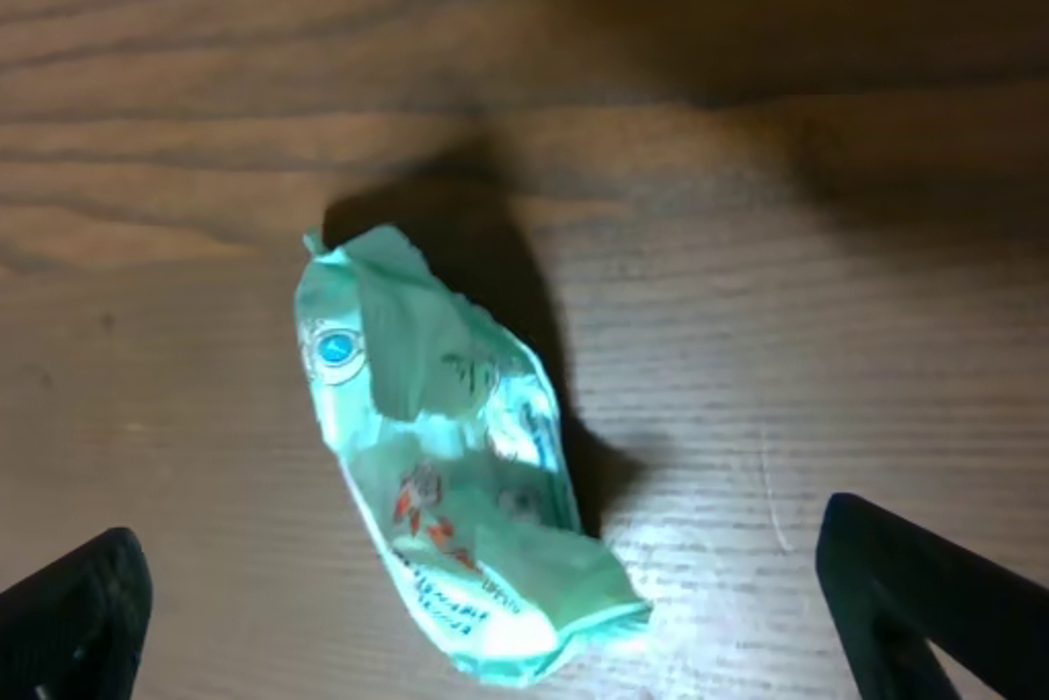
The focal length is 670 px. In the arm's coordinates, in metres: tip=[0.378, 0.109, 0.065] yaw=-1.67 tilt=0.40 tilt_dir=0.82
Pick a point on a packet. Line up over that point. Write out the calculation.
Packet: pixel (452, 477)
Spot straight below the gripper: (555, 428)
Error right in the image ≈ -0.019 m
Error up in the image ≈ -0.008 m
Image right, in the arm's axes = (cos(yaw), sin(yaw)) = (cos(-1.67), sin(-1.67)) = (-0.099, -0.995)
Image up, in the arm's axes = (-sin(yaw), cos(yaw)) = (0.995, -0.099)
Move = error right × image right + error up × image up = -0.019 × (-0.099, -0.995) + (-0.008) × (0.995, -0.099) = (-0.006, 0.020) m
Goal = tip + move = (0.378, 0.109) + (-0.006, 0.020) = (0.372, 0.129) m
Distance to move = √((-0.006)² + 0.020²) = 0.021 m
Lined up before moving (within 0.02 m)? 0.021 ≥ 0.02, so no
